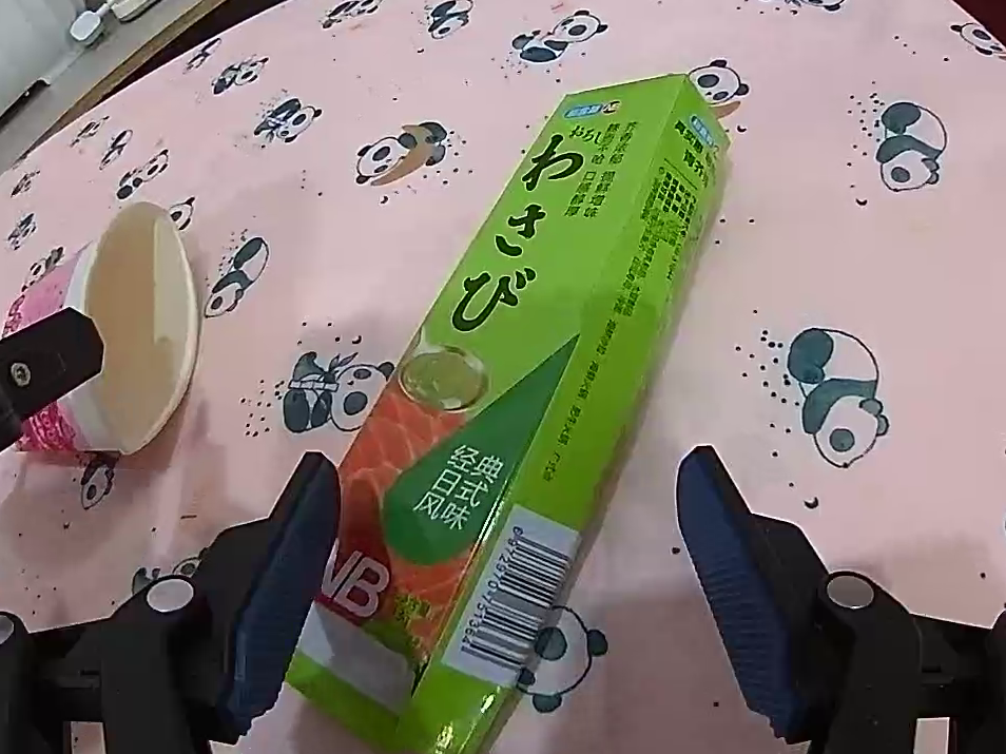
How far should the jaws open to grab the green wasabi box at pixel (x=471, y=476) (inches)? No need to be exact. 2
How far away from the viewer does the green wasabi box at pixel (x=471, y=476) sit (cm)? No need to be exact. 12
